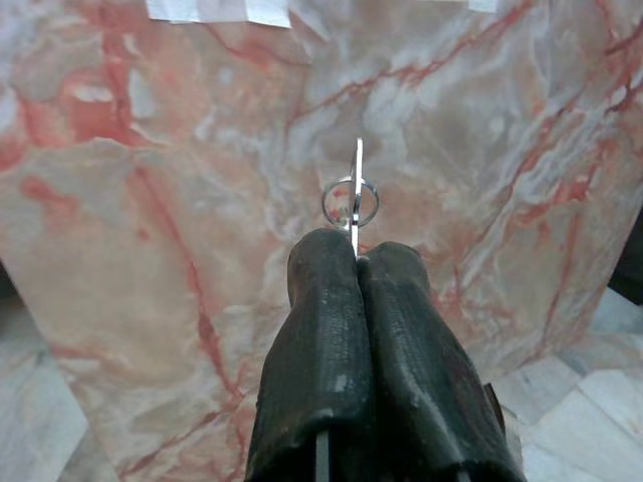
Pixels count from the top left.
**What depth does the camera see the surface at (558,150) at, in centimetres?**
Estimated at 52 centimetres.

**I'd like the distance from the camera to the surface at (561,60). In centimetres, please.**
45 centimetres, roughly.

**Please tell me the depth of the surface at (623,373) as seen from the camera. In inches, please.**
40 inches, roughly.

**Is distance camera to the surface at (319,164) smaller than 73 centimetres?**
yes

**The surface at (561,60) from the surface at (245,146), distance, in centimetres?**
My estimate is 37 centimetres.

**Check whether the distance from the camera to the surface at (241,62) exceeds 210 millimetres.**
yes

